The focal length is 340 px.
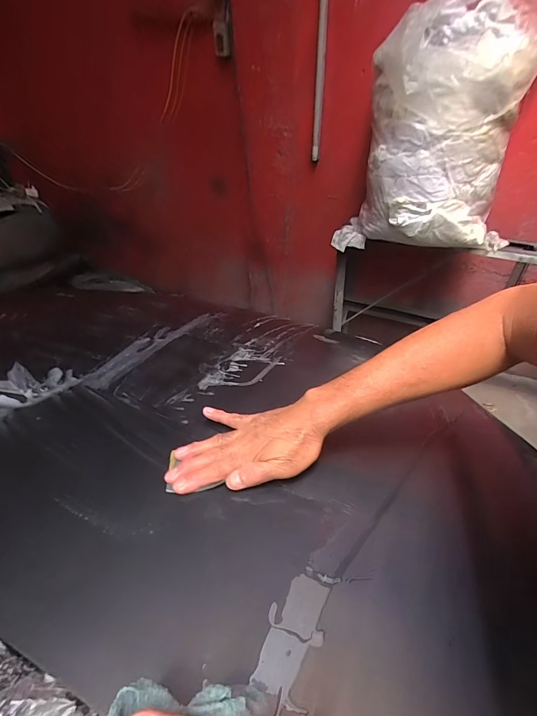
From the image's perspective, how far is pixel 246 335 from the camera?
76.6 centimetres

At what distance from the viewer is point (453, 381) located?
1.187 feet

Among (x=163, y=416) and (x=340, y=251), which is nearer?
(x=163, y=416)

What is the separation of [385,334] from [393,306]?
0.157m

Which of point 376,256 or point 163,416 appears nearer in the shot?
point 163,416

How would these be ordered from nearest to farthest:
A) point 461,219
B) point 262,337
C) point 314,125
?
point 262,337 → point 461,219 → point 314,125

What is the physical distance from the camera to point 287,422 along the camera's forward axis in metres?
0.405

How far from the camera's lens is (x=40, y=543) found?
32.7 cm

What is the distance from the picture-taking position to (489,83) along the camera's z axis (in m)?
1.107

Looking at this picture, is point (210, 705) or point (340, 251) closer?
point (210, 705)

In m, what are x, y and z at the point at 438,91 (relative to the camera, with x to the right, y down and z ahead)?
(0.531, -0.778, 1.192)

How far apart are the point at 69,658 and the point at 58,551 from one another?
0.099 metres

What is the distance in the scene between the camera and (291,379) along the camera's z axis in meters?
0.654

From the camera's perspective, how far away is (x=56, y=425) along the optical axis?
476 mm

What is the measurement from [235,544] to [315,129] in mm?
2000

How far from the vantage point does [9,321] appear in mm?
770

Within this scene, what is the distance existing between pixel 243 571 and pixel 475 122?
142.9cm

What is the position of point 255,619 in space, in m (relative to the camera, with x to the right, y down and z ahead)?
(-0.012, 0.239, 0.272)

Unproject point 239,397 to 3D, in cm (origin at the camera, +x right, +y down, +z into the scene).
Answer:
(-4.5, 7.5, 56.7)

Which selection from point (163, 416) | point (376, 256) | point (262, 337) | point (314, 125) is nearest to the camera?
point (163, 416)

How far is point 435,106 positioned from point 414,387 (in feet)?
4.008

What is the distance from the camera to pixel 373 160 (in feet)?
4.645

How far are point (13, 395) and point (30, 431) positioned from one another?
0.325 ft
